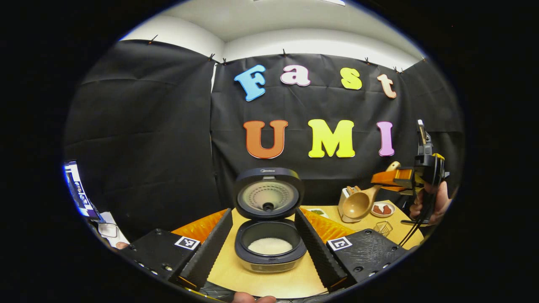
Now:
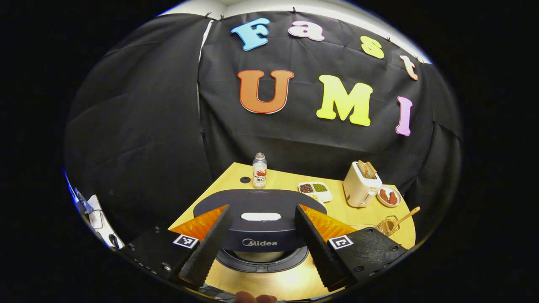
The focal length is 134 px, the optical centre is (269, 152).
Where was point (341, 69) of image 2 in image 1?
[325, 110]
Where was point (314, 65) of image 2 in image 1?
[303, 110]
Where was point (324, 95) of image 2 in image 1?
[313, 137]
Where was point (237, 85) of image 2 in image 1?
[243, 134]
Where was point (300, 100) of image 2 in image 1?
[294, 144]
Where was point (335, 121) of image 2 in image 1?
[325, 158]
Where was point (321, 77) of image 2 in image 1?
[309, 122]
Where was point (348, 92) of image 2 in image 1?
[332, 131]
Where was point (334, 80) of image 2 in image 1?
[321, 123]
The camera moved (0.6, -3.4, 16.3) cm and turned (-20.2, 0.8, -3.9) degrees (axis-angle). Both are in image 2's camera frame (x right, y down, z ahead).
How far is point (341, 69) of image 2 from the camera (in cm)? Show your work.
In image 1: (325, 110)
Lens distortion: too large to triangulate
Depth by eye ≈ 51.4 cm
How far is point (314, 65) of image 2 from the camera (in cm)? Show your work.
In image 1: (303, 110)
Lens distortion: too large to triangulate
Depth by eye ≈ 54.2 cm
